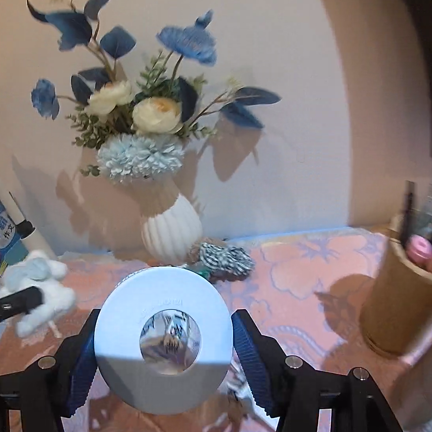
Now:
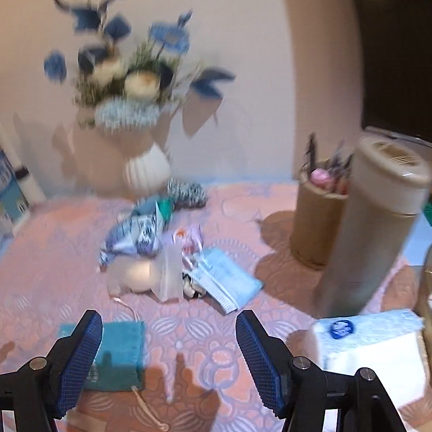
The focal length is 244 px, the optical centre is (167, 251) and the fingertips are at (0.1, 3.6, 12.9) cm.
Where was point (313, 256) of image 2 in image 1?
[392, 346]
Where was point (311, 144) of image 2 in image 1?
[409, 201]
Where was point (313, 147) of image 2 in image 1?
[409, 206]
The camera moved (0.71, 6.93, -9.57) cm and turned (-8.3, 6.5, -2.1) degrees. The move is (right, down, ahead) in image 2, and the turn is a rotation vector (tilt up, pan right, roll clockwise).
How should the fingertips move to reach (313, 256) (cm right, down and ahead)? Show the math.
Match in image 1: (392, 346)
Lens distortion: too large to triangulate
Depth by eye ≈ 27.5 cm
Right of the camera ≈ 18.9 cm
Down from the camera ≈ 0.7 cm
From the fingertips = (right, down, depth) − fingertips = (18.9, 0.7, 27.5) − (0.1, 3.6, 12.9) = (18.8, -2.9, 14.6) cm
Would the fingertips close on that exact spot? no
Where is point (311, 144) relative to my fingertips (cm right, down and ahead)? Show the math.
Match in image 1: (409, 201)
Lens distortion: too large to triangulate
Depth by eye ≈ 21.5 cm
Right of the camera ≈ 15.9 cm
Down from the camera ≈ -11.9 cm
From the fingertips = (right, down, depth) − fingertips = (15.9, -11.9, 21.5) − (0.1, 3.6, 12.9) = (15.8, -15.5, 8.6) cm
Would the fingertips close on that exact spot? no
